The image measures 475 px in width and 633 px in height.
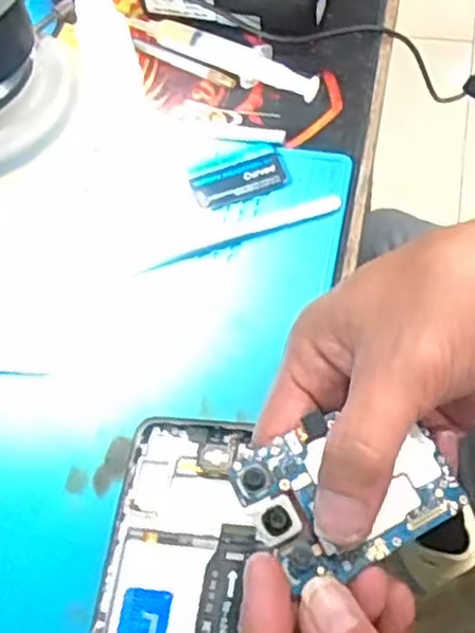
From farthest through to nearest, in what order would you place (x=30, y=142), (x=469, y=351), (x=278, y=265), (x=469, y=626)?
(x=469, y=626)
(x=278, y=265)
(x=30, y=142)
(x=469, y=351)

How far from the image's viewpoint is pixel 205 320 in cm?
40.2

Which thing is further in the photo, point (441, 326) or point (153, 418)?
point (153, 418)

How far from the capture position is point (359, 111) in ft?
1.511

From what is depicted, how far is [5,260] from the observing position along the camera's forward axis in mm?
432

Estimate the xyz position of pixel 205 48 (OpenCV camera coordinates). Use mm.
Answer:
(-21, -174, 481)

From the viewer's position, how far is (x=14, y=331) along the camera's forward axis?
40.9cm

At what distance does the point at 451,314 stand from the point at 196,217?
22.9cm

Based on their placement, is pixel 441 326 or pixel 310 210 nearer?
pixel 441 326

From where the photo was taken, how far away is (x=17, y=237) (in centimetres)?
43.7

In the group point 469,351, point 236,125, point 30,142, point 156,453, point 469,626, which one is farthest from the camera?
point 469,626

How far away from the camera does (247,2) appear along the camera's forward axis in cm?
48.4

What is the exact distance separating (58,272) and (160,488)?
137mm

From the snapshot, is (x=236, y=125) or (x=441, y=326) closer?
(x=441, y=326)

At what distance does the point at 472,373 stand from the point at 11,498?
0.235m

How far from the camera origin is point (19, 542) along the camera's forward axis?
36.0 cm

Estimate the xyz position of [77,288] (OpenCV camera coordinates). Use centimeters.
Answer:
(-8.6, -1.6, 41.8)

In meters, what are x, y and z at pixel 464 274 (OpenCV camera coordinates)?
(0.070, -0.013, 0.232)

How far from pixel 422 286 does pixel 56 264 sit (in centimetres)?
24.9

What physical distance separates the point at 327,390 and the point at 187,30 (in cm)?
31.5

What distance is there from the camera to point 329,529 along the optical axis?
0.234 meters

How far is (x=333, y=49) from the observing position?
0.481 m
